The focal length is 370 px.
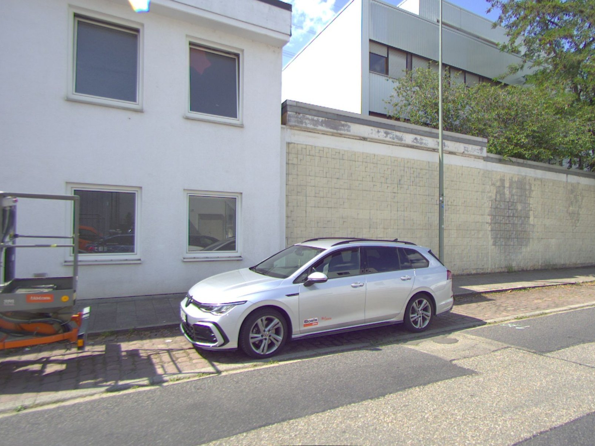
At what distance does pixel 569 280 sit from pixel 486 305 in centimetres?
597

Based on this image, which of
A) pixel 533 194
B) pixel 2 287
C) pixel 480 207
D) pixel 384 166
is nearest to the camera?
pixel 2 287

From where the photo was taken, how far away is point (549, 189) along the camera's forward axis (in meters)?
14.0

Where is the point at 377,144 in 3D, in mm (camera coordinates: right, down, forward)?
(2299, -2145, 10295)

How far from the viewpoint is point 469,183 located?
39.2ft

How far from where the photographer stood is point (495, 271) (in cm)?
1241

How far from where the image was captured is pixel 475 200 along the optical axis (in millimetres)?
12091

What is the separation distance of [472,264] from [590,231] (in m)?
7.91

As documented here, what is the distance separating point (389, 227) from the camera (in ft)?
34.3

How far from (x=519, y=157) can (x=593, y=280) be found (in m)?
4.86

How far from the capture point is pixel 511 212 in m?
12.9

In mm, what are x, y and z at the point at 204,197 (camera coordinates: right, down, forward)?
(-1969, -527, 7985)

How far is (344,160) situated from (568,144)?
358 inches

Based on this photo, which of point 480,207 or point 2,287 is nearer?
point 2,287

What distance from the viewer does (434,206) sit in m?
11.2

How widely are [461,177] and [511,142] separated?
2826 mm

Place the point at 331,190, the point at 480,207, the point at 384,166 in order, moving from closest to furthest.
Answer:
the point at 331,190 → the point at 384,166 → the point at 480,207

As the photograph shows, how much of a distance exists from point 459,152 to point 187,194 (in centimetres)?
874

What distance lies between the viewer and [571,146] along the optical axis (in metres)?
13.2

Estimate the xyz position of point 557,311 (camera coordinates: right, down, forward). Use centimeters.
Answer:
(524, 171, 701)

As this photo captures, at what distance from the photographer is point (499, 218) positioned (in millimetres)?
12622

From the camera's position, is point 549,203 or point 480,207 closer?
point 480,207
